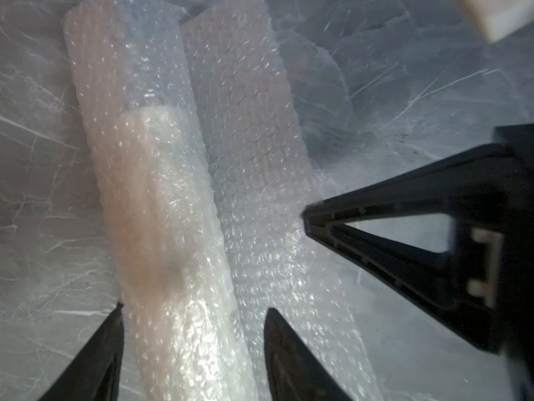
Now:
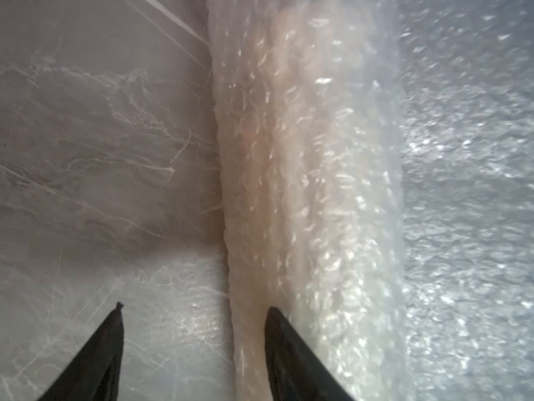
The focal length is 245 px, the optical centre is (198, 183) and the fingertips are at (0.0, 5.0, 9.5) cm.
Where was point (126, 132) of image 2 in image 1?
out of view
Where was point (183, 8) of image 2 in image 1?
[3, 108]
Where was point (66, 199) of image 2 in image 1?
out of view
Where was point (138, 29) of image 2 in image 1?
out of view
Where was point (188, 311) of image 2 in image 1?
[49, 334]
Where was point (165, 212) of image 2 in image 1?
[15, 259]
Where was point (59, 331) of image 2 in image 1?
out of view
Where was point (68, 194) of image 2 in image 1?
out of view
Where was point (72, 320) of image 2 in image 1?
out of view
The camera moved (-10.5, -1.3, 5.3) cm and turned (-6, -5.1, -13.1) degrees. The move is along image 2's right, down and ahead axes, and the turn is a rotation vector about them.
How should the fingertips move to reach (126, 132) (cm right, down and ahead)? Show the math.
Same point in image 1: out of view, so can't triangulate
Depth by eye ≈ 13.8 cm
Right of the camera ≈ -4.1 cm
Down from the camera ≈ -2.7 cm
Offset = (right, down, depth) − fingertips = (-4.1, -2.7, 13.8) − (0.0, 5.0, 9.5) = (-4.1, -7.7, 4.3) cm
Would the fingertips close on that exact spot? no
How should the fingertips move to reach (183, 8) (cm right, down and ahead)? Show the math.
Same point in image 1: (3, 108)
Lens distortion: small
With the camera's turn undone = (3, 108) rotated by (6, 5.1, 13.1) degrees = (52, 45)
Disparity in x = 52 − 183 = -131 px
Pixels from centre = 52 − 198 = -146 px
Depth = (focal length × move right − pixels from centre × move ahead) / disparity = (245 × (-10.5) − (-146) × 5.3) / (-131) = (-2572.5 − (-773.8)) / (-131) = -1798.7 / (-131) = 13.7 cm
Right of the camera ≈ -0.9 cm
Down from the camera ≈ -9.2 cm
Offset = (right, down, depth) − fingertips = (-0.9, -9.2, 13.7) − (0.0, 5.0, 9.5) = (-0.9, -14.2, 4.2) cm
Would the fingertips close on that exact spot? no
